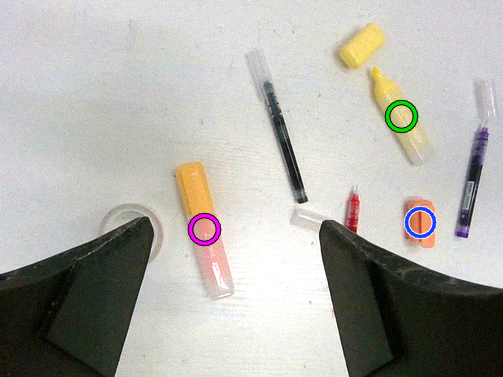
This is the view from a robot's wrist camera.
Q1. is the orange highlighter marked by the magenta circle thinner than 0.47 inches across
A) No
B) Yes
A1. A

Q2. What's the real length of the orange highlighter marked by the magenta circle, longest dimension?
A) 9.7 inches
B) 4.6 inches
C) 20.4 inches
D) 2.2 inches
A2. B

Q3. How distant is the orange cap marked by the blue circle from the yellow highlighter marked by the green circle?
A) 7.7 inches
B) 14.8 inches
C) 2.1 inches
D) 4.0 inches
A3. D

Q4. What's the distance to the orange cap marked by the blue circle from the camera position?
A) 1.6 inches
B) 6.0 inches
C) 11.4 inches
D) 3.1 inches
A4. C

